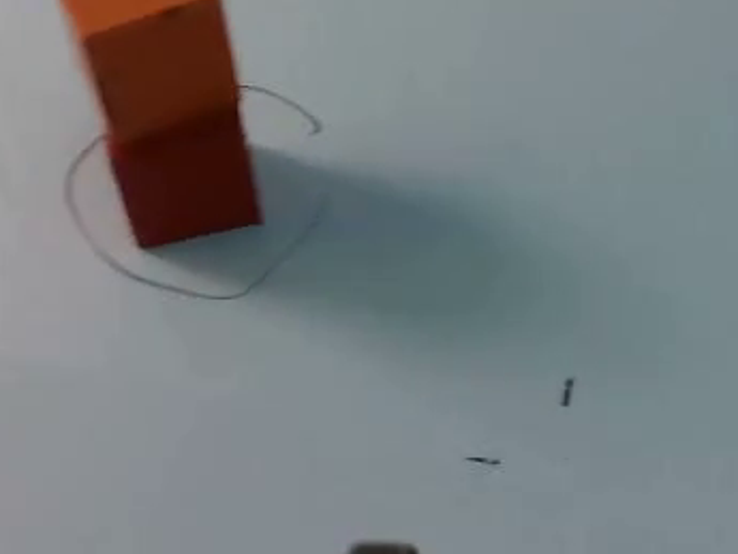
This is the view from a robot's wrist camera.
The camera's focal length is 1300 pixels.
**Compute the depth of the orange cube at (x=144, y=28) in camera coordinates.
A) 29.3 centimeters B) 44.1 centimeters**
B)

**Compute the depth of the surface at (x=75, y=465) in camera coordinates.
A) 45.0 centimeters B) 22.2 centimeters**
A)

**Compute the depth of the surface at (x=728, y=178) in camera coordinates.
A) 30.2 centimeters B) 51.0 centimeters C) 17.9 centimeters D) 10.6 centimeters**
B)

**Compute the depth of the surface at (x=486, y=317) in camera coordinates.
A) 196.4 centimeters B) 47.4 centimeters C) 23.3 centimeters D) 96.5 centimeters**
B)

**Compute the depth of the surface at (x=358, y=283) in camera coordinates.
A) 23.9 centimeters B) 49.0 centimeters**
B)

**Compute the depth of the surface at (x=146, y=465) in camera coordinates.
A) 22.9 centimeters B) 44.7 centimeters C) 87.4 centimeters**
B)

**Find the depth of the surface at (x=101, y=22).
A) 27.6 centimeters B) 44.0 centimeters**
B)

